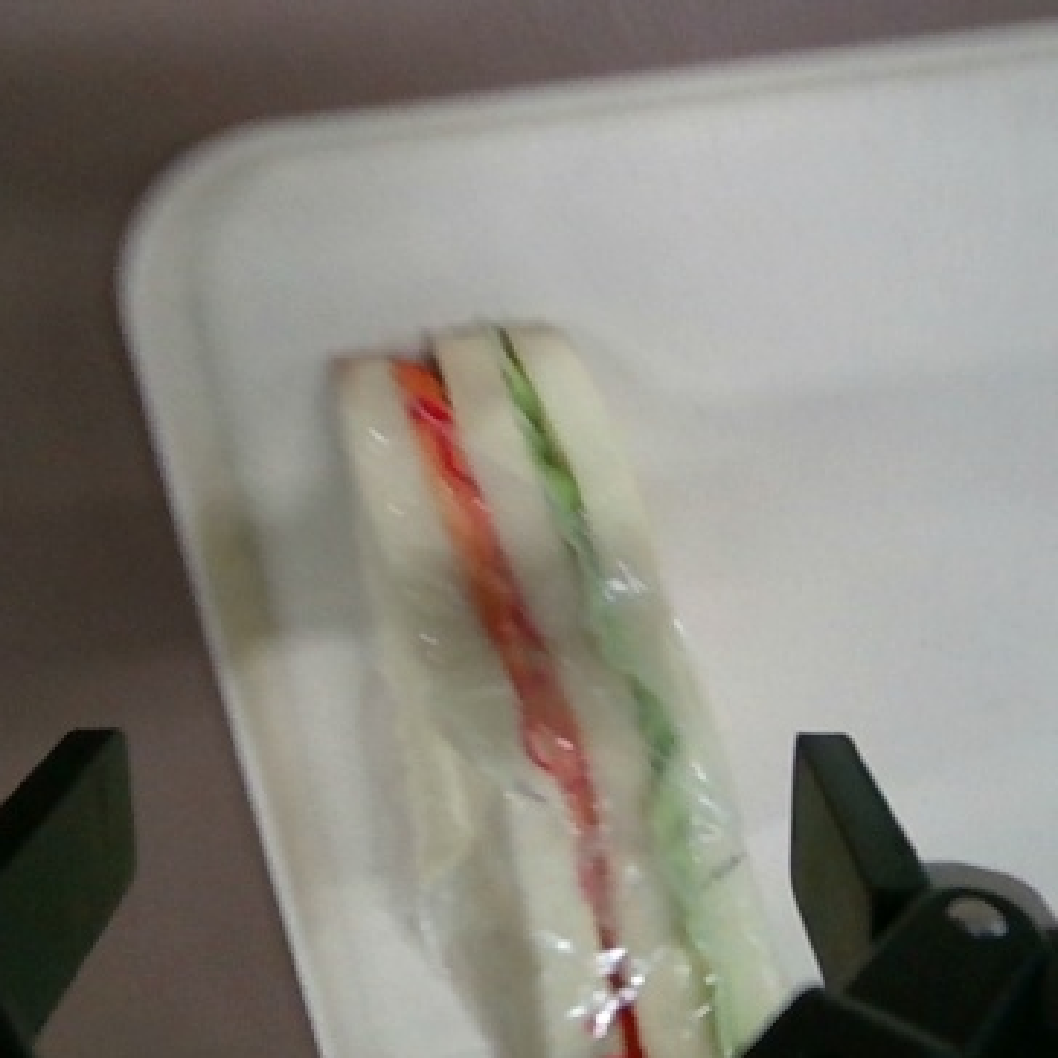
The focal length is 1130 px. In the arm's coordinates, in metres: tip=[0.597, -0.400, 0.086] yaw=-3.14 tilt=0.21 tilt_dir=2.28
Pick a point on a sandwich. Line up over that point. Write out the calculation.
Sandwich: pixel (533, 681)
Where the gripper would land: (451, 597)
Offset right in the image ≈ 0.013 m
Offset up in the image ≈ -0.011 m
Image right, in the arm's axes = (cos(yaw), sin(yaw)) = (cos(-3.14), sin(-3.14)) = (-1.000, -0.002)
Image up, in the arm's axes = (-sin(yaw), cos(yaw)) = (0.002, -1.000)
Move = offset right × image right + offset up × image up = 0.013 × (-1.000, -0.002) + (-0.011) × (0.002, -1.000) = (-0.013, 0.011) m
Target = tip + move = (0.597, -0.400) + (-0.013, 0.011) = (0.584, -0.389) m
Length of the move = √((-0.013)² + 0.011²) = 0.017 m
Lined up before moving (within 0.02 m)? 0.017 < 0.02, so yes
